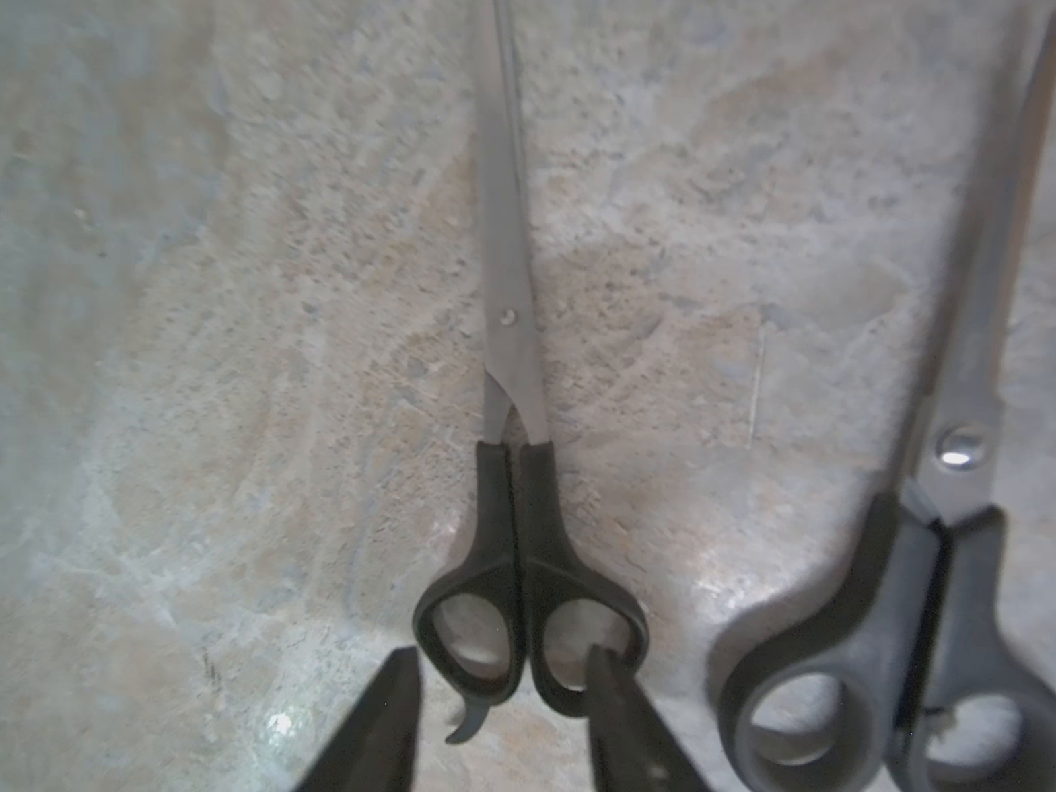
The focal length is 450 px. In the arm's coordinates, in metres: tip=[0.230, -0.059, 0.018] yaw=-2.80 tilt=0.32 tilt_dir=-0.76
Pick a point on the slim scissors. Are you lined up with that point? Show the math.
Slim scissors: pixel (516, 515)
Spot straight below the gripper: (512, 641)
Error right in the image ~ 0.000 m
Error up in the image ~ 0.027 m
Image right, in the arm's axes = (cos(yaw), sin(yaw)) = (cos(-2.80), sin(-2.80)) = (-0.942, -0.335)
Image up, in the arm's axes = (-sin(yaw), cos(yaw)) = (0.335, -0.942)
Move = error right * image right + error up * image up = 0.000 * (-0.942, -0.335) + 0.027 * (0.335, -0.942) = (0.009, -0.025) m
New position = tip + move = (0.230, -0.059) + (0.009, -0.025) = (0.239, -0.084) m
Length of the move = sqrt(0.009**2 + (-0.025)**2) = 0.027 m
Lined up (within 0.02 m)? 0.027 >= 0.02, so no
